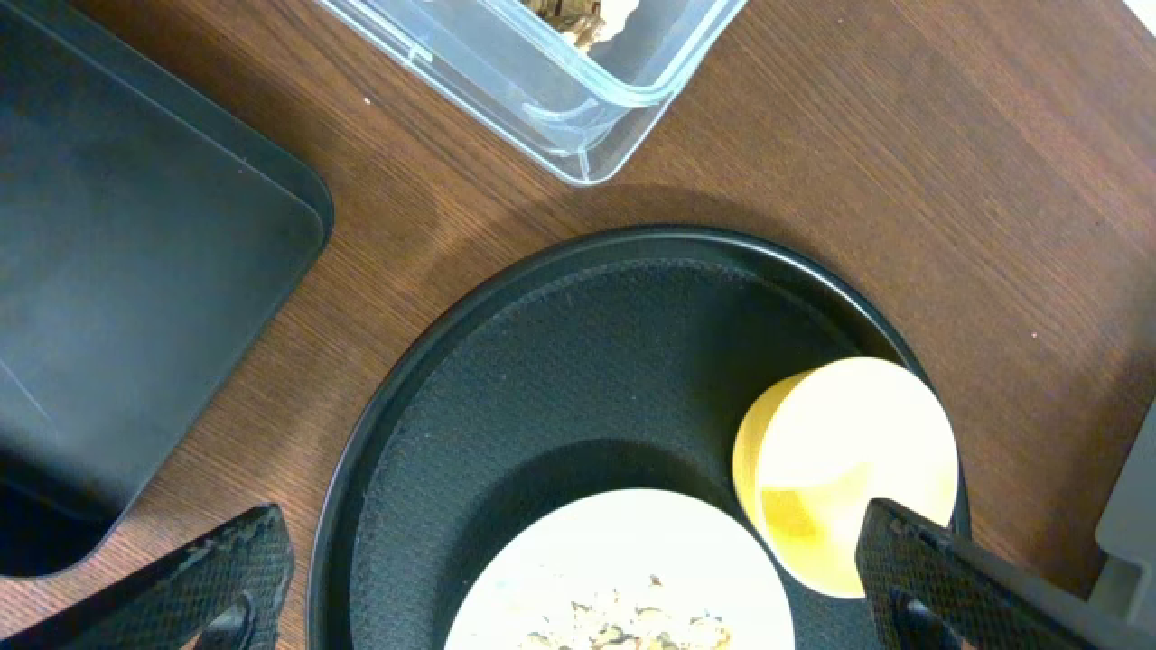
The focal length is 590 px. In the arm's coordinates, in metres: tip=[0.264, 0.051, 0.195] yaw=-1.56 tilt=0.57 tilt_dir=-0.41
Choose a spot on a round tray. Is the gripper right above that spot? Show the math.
Round tray: pixel (571, 390)
Going straight down, the gripper lands at: (472, 416)
Gap right in the picture ≈ 0.051 m
Gap up in the picture ≈ 0.012 m
Picture right, in the arm's axes = (cos(yaw), sin(yaw)) = (cos(-1.56), sin(-1.56)) = (0.011, -1.000)
Picture up, in the arm's axes = (-sin(yaw), cos(yaw)) = (1.000, 0.011)
Move = gap right · picture right + gap up · picture up = 0.051 · (0.011, -1.000) + 0.012 · (1.000, 0.011) = (0.013, -0.051) m
New position = tip + move = (0.264, 0.051) + (0.013, -0.051) = (0.277, 0.000) m
Length of the move = √(0.013² + (-0.051)²) = 0.053 m
Lined up (within 0.02 m)? 0.053 ≥ 0.02, so no
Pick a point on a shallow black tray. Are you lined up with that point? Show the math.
Shallow black tray: pixel (167, 217)
Going straight down, the gripper lands at: (472, 416)
Gap right in the picture ≈ -0.137 m
Gap up in the picture ≈ 0.090 m
Picture right, in the arm's axes = (cos(yaw), sin(yaw)) = (cos(-1.56), sin(-1.56)) = (0.011, -1.000)
Picture up, in the arm's axes = (-sin(yaw), cos(yaw)) = (1.000, 0.011)
Move = gap right · picture right + gap up · picture up = -0.137 · (0.011, -1.000) + 0.090 · (1.000, 0.011) = (0.088, 0.138) m
New position = tip + move = (0.264, 0.051) + (0.088, 0.138) = (0.352, 0.189) m
Length of the move = √(0.088² + 0.138²) = 0.164 m
Lined up (within 0.02 m)? 0.164 ≥ 0.02, so no
